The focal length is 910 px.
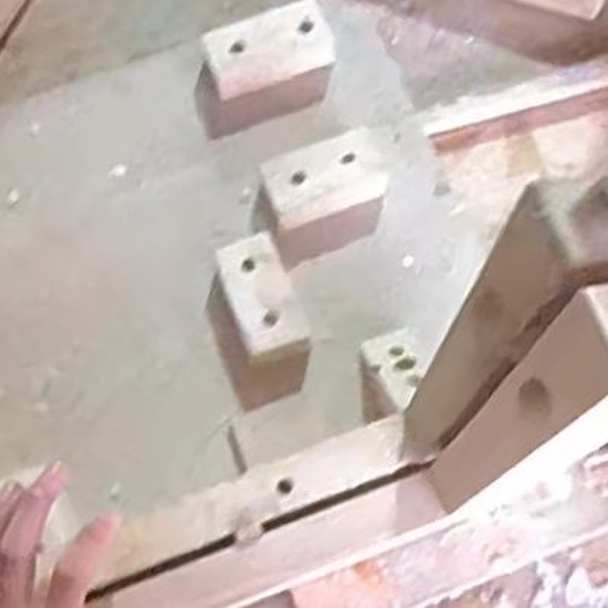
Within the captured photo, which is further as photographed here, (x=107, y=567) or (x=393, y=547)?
(x=393, y=547)

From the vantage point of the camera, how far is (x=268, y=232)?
59.2 cm

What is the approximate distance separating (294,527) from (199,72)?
0.342 metres

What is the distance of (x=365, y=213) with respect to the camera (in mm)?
614

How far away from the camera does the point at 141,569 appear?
1.583 feet

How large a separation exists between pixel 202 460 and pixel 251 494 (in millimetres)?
75

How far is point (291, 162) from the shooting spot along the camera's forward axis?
60.0 cm

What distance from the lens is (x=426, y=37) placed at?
2.329 ft

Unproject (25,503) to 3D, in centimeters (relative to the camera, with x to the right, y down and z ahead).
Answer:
(-13.8, 9.9, 44.6)

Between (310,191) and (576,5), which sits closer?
(310,191)

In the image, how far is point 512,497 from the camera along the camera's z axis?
53.5 centimetres

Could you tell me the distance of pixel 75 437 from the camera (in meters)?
0.569

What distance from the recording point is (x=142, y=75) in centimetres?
67.1

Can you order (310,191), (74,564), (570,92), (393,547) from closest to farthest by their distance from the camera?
1. (74,564)
2. (393,547)
3. (310,191)
4. (570,92)

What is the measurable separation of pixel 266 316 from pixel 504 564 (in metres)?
0.209

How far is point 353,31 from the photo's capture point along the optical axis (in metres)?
0.658

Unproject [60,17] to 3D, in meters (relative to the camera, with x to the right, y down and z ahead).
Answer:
(-0.186, -0.216, 0.727)

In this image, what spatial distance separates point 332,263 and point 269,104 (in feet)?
0.416

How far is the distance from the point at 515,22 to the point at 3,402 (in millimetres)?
462

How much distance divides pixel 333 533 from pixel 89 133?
0.333m

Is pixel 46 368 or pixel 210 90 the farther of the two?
pixel 210 90

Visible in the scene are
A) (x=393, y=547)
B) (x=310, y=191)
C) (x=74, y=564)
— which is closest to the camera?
(x=74, y=564)

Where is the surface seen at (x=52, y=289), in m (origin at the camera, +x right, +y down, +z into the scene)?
(-0.166, -0.008, 0.610)
